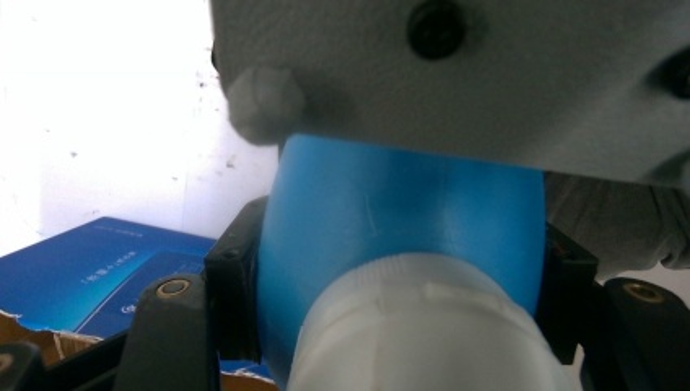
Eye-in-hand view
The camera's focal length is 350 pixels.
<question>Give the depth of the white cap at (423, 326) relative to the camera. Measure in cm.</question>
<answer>Roughly 5.2 cm</answer>
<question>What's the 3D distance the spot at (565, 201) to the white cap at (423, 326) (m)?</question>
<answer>Roughly 0.458 m</answer>
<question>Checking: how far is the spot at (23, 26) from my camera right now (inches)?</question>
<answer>Roughly 12.4 in</answer>
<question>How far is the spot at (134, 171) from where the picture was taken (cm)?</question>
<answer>Roughly 34.5 cm</answer>
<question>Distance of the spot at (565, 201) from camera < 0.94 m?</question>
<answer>Yes</answer>
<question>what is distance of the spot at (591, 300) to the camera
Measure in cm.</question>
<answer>Roughly 7.5 cm</answer>
